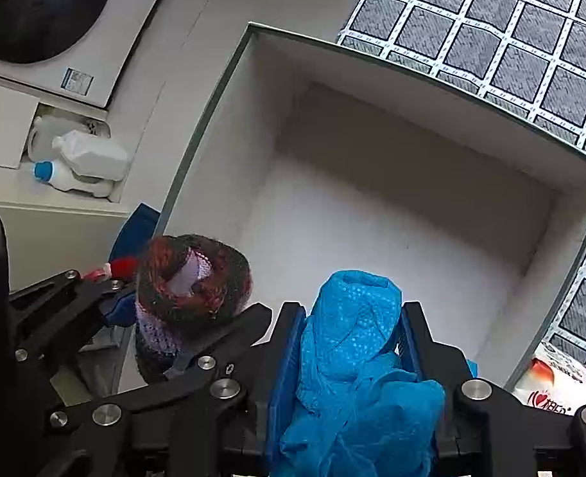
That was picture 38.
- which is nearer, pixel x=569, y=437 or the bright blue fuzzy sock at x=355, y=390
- pixel x=569, y=437
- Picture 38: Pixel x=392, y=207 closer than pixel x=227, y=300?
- no
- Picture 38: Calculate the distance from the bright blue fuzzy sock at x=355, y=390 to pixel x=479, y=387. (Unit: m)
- 0.028 m
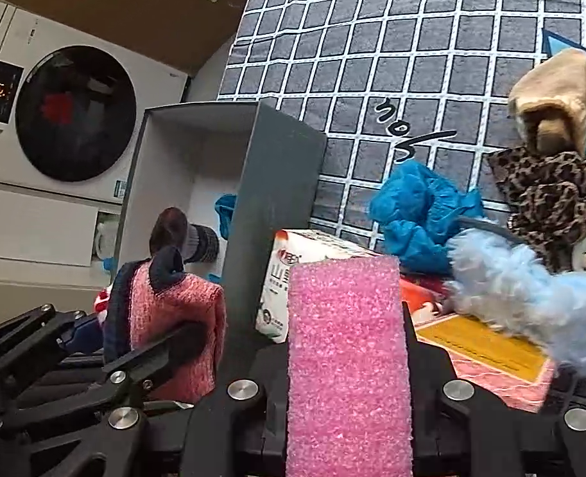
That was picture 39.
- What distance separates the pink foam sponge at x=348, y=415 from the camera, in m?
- 0.071 m
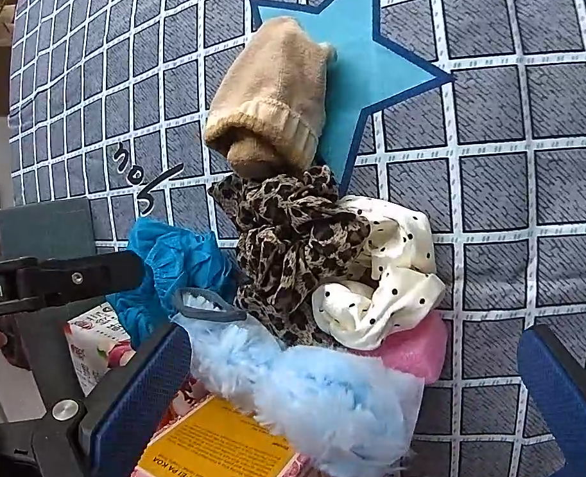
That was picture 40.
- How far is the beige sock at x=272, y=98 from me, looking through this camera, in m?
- 0.180 m
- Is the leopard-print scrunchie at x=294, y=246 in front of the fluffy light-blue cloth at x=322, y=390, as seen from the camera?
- no
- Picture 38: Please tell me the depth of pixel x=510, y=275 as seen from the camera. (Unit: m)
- 0.229 m
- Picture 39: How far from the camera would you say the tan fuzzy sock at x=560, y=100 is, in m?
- 0.198 m
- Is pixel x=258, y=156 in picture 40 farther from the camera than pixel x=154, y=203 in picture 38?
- no
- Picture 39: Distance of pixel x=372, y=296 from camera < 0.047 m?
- no
